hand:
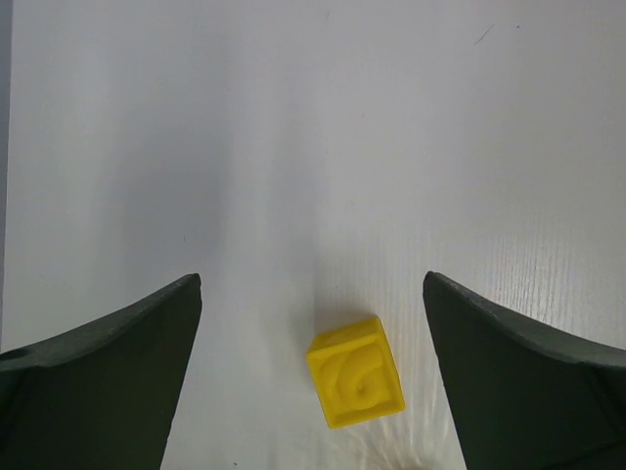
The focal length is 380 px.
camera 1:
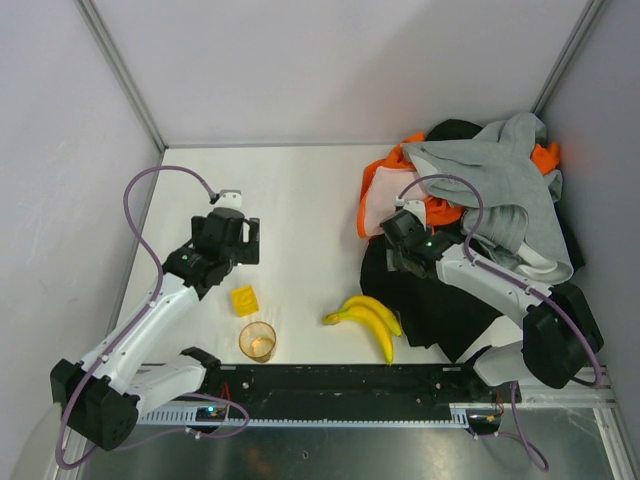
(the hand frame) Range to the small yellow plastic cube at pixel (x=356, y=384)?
Approximately 253 mm.
